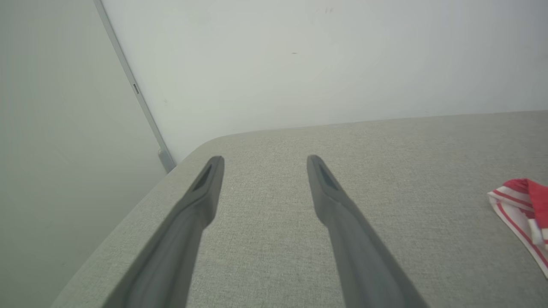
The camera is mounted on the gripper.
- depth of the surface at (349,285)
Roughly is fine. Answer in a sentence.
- The surface at (349,285) is at a depth of 59 mm.
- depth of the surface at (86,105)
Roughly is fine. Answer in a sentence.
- The surface at (86,105) is at a depth of 624 mm.
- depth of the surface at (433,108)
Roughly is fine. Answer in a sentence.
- The surface at (433,108) is at a depth of 619 mm.
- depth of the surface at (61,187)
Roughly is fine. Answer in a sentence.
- The surface at (61,187) is at a depth of 549 mm.
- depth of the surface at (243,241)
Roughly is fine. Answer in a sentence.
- The surface at (243,241) is at a depth of 254 mm.
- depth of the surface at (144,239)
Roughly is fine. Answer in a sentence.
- The surface at (144,239) is at a depth of 298 mm.
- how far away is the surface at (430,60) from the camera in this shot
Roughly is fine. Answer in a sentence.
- The surface at (430,60) sits 562 mm from the camera.
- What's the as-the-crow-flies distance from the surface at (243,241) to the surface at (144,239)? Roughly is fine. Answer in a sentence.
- The vector from the surface at (243,241) to the surface at (144,239) has a length of 159 mm.
